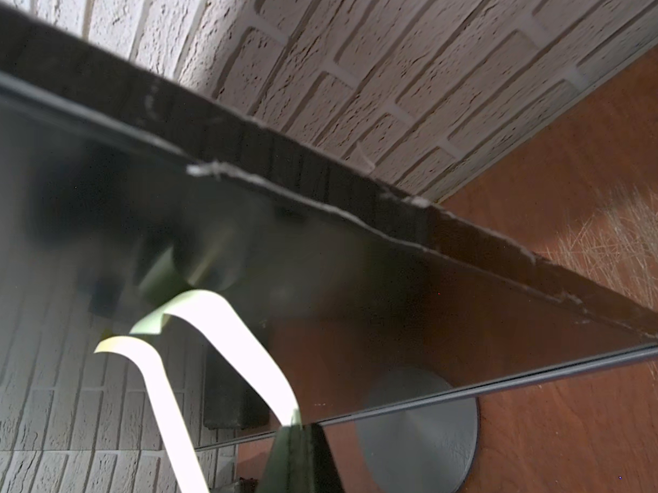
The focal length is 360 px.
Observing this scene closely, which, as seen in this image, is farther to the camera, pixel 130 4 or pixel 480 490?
pixel 480 490

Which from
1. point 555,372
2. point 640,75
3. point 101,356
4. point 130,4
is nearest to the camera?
point 101,356

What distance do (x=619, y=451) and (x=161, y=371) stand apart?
0.36 metres

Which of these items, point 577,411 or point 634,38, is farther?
point 634,38

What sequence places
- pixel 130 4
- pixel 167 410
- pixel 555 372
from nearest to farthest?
pixel 167 410 → pixel 555 372 → pixel 130 4

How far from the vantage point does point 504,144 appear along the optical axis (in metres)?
0.48

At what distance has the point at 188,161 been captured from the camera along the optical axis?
0.05 metres

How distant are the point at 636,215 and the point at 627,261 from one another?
0.04 meters

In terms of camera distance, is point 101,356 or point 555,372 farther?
point 555,372

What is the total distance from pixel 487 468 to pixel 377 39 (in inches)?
16.62

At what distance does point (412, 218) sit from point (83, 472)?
941 millimetres

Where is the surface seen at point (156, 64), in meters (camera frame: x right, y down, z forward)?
(-0.188, -0.183, 0.376)

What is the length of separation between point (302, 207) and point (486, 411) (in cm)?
41.0

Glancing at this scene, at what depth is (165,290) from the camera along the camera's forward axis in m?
0.09

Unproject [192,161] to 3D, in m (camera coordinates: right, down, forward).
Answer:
(-0.021, -0.012, 0.055)

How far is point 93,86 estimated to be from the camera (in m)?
0.05

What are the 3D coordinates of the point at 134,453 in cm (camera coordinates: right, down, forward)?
(-44.2, 43.5, 79.3)

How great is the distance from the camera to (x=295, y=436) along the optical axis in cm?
8.9

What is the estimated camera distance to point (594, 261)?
0.36 m

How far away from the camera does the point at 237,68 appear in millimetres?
386

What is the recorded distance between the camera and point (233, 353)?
10.0cm

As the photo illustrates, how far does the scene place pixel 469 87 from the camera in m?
0.42

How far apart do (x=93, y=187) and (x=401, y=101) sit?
0.42 metres
